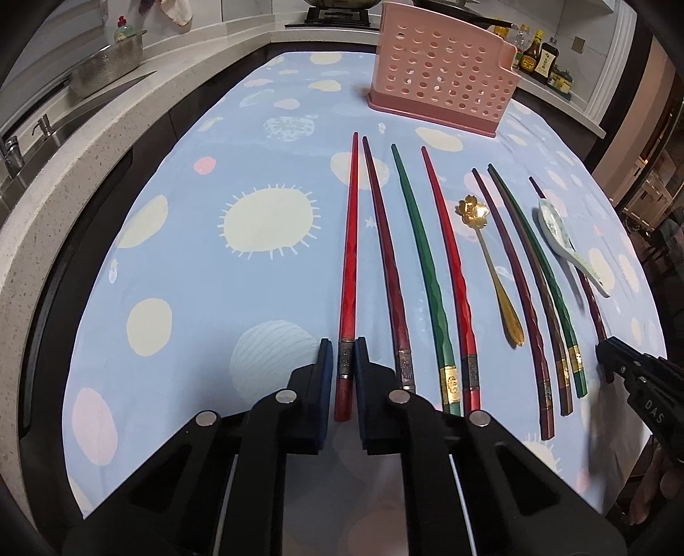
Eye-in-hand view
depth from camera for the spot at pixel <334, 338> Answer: ~0.129 m.
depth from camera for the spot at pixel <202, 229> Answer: ~0.156 m.
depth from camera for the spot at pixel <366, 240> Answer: ~0.162 m.
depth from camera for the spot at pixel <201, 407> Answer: ~0.103 m.
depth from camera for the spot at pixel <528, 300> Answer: ~0.148 m.
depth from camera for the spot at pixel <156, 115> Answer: ~0.207 m.
